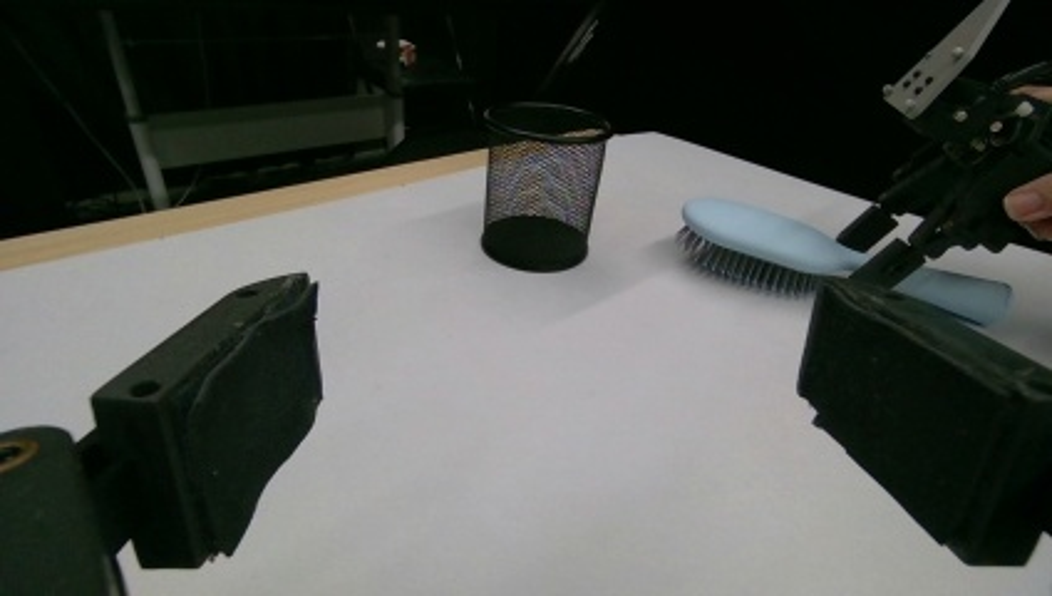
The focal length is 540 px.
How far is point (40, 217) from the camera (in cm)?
129.6
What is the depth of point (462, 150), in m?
1.243
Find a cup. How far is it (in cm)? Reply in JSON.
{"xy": [547, 137], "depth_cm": 33.2}
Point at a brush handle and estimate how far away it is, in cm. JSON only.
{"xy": [973, 296], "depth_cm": 37.8}
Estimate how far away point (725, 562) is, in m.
0.212
